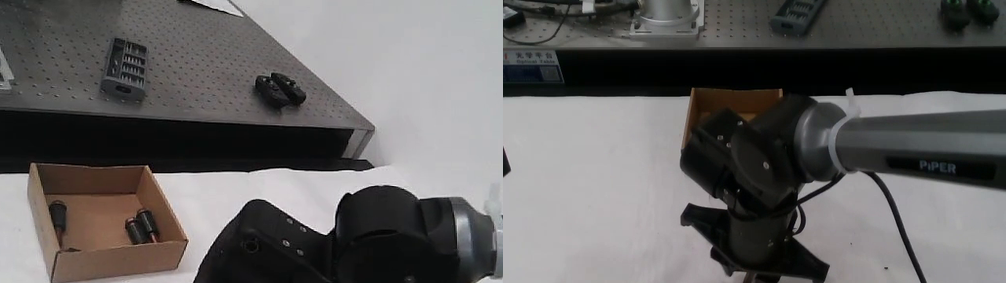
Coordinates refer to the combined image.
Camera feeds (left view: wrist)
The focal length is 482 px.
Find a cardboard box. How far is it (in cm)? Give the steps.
Position in the image: (120, 260)
Edge pixels: (35, 225), (171, 210)
Apparent size = sqrt((171 - 35)^2 + (225 - 210)^2) = 137 px
Actual size ≈ 15.7 cm
Depth = focal length * actual size / apparent size = 482 * 15.7 / 137 = 55.2 cm
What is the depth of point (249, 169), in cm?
86.9
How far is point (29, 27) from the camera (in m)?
0.837
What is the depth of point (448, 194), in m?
0.919
